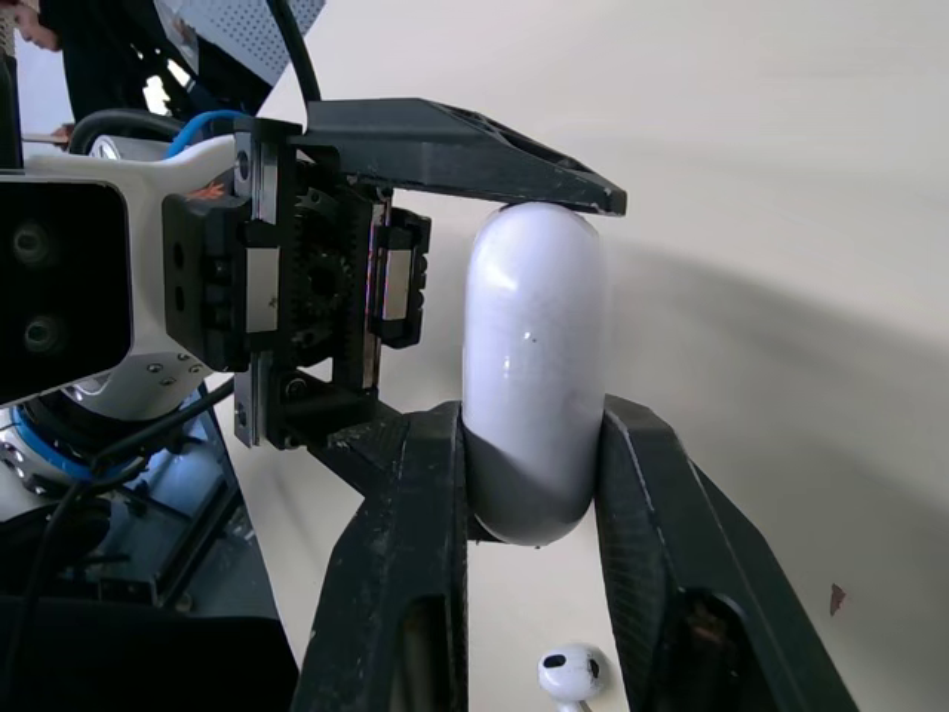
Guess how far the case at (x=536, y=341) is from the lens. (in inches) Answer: 3.0
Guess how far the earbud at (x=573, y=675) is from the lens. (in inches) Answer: 6.2
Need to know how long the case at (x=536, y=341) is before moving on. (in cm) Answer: 5.0
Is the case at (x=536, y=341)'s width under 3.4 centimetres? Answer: Yes
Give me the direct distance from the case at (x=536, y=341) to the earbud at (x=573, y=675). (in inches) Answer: 4.8
